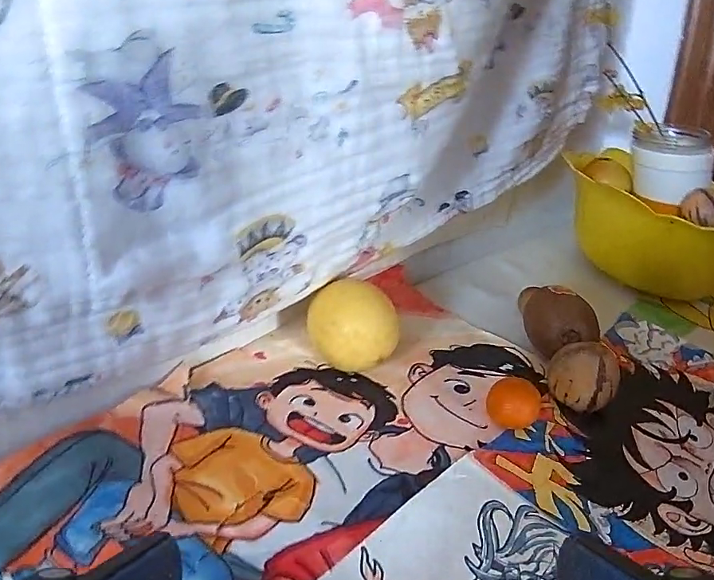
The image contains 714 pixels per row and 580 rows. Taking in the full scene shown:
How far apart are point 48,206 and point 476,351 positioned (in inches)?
11.85

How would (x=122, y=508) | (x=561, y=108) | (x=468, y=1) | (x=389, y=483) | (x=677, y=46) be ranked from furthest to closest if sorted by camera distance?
(x=677, y=46)
(x=561, y=108)
(x=468, y=1)
(x=389, y=483)
(x=122, y=508)

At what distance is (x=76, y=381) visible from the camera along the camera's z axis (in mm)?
252

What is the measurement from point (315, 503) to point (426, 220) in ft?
0.761

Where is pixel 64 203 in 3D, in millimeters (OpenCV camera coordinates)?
(-113, -38, 211)

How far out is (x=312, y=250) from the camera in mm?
327

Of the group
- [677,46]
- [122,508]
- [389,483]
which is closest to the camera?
[122,508]

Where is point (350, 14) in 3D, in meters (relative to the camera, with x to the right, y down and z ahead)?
(-0.004, -0.135, 0.266)

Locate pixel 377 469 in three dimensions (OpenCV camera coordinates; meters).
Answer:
(0.011, 0.094, 0.302)

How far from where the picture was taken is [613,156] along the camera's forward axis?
60.4cm

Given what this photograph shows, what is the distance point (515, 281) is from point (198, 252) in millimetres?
335

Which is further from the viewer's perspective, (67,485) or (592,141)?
(592,141)

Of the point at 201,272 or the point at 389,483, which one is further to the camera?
the point at 389,483

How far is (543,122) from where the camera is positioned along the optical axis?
48.1 cm

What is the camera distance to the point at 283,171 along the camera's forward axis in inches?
11.00

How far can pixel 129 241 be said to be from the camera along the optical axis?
0.235m

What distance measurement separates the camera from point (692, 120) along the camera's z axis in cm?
59.7

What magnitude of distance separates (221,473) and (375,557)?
90mm

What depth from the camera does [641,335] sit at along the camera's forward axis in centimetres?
46.0

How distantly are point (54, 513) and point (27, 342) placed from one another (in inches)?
3.39

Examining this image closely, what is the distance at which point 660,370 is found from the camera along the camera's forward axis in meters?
0.417

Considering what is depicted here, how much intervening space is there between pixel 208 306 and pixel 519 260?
14.14 inches

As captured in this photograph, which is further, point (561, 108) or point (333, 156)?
point (561, 108)
